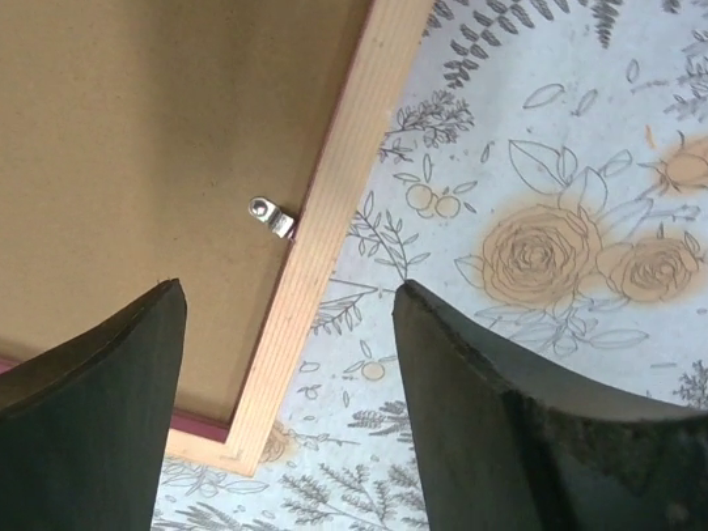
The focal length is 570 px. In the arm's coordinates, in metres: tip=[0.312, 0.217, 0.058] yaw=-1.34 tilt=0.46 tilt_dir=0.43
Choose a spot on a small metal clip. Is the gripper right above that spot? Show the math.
Small metal clip: at (263, 209)
Where the gripper would land: (302, 221)
Offset right in the picture ≈ -0.014 m
Offset up in the picture ≈ 0.003 m
Picture right, in the arm's axes = (cos(yaw), sin(yaw)) = (cos(-1.34), sin(-1.34)) = (0.229, -0.973)
Picture up, in the arm's axes = (-sin(yaw), cos(yaw)) = (0.973, 0.229)
Move = offset right × picture right + offset up × picture up = -0.014 × (0.229, -0.973) + 0.003 × (0.973, 0.229) = (0.000, 0.014) m
Target = tip + move = (0.312, 0.217) + (0.000, 0.014) = (0.312, 0.231) m
Distance to move = √(0.000² + 0.014²) = 0.014 m
Lined up (within 0.02 m)? 0.014 < 0.02, so yes
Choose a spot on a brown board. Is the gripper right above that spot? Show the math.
Brown board: at (37, 79)
Where the gripper would land: (302, 221)
Offset right in the picture ≈ -0.086 m
Offset up in the picture ≈ 0.047 m
Picture right, in the arm's axes = (cos(yaw), sin(yaw)) = (cos(-1.34), sin(-1.34)) = (0.229, -0.973)
Picture up, in the arm's axes = (-sin(yaw), cos(yaw)) = (0.973, 0.229)
Move = offset right × picture right + offset up × picture up = -0.086 × (0.229, -0.973) + 0.047 × (0.973, 0.229) = (0.026, 0.094) m
Target = tip + move = (0.312, 0.217) + (0.026, 0.094) = (0.338, 0.311) m
Distance to move = √(0.026² + 0.094²) = 0.098 m
Lined up (within 0.02 m)? 0.098 ≥ 0.02, so no
